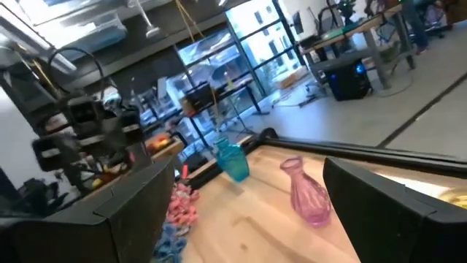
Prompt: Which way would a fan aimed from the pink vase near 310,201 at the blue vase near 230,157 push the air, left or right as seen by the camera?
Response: left

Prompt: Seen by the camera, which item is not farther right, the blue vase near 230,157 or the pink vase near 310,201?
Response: the blue vase

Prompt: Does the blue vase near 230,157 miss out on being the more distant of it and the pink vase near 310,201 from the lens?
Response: no

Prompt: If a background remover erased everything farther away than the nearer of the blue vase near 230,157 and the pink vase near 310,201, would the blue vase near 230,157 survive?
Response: no

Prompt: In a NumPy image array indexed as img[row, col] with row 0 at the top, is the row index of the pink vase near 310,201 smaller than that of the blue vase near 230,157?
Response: no

